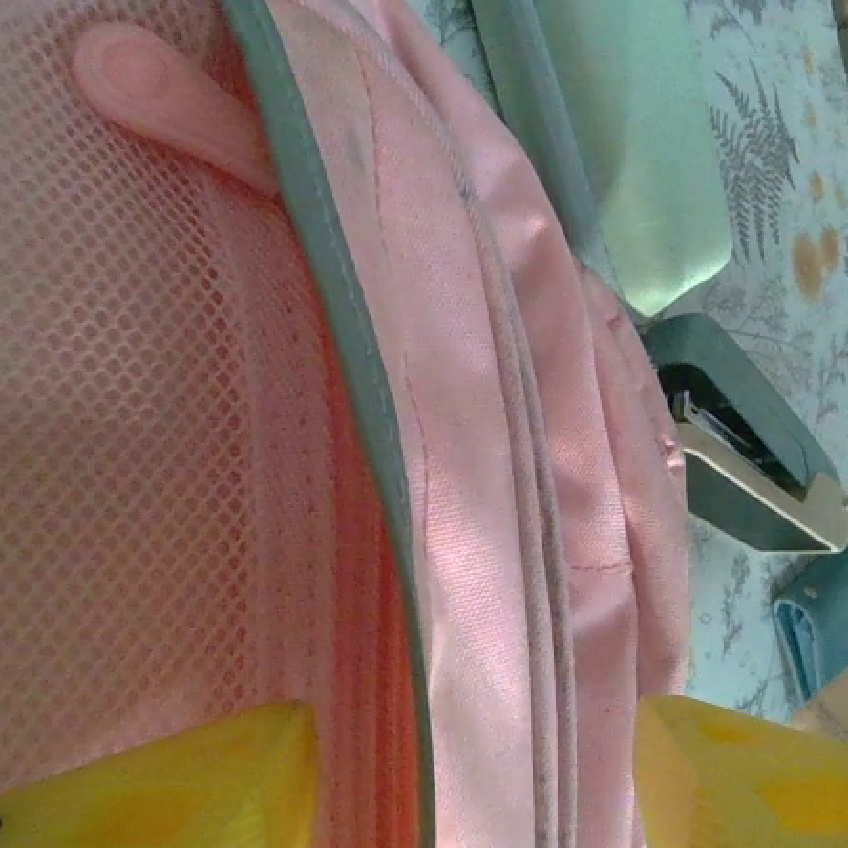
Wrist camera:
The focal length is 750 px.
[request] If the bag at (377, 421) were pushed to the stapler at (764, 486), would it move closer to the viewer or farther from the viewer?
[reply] farther
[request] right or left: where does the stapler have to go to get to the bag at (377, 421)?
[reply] left
